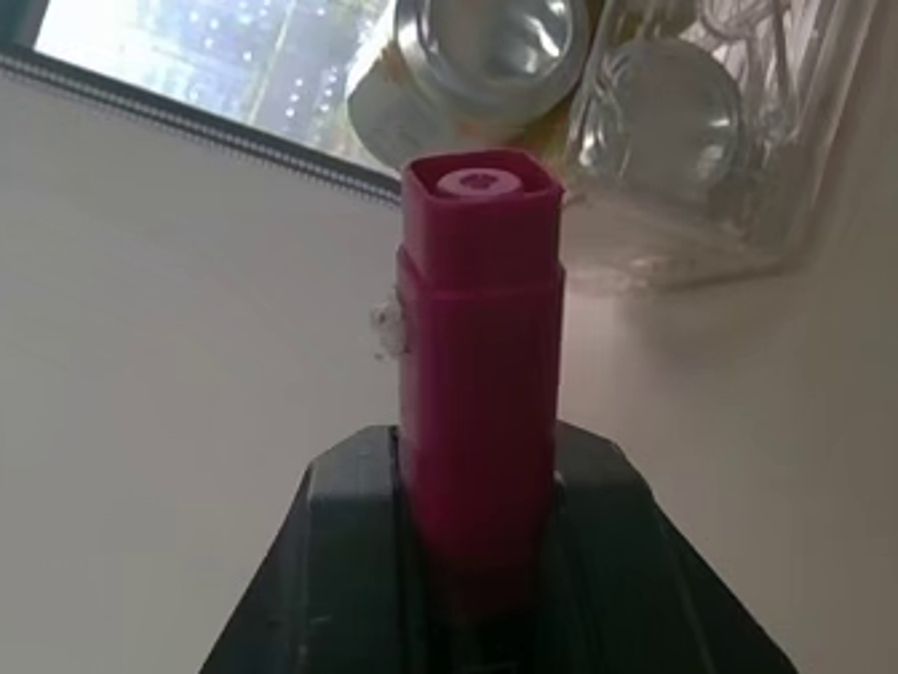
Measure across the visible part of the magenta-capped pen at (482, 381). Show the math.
Physical size ≈ 1.1 cm
Edges: (399, 381), (559, 381)
Apparent size = 559 − 399 = 160 px
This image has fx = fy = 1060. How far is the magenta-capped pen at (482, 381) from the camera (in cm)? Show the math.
Distance = focal length × physical size / apparent size = 1060 × 1.1 / 160 = 7.3 cm
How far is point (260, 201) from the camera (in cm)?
64.9
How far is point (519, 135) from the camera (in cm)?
31.9
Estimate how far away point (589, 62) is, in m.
0.299
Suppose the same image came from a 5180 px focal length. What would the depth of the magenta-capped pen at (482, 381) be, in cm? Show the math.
Distance = focal length × physical size / apparent size = 5180 × 1.1 / 160 = 35.6 cm
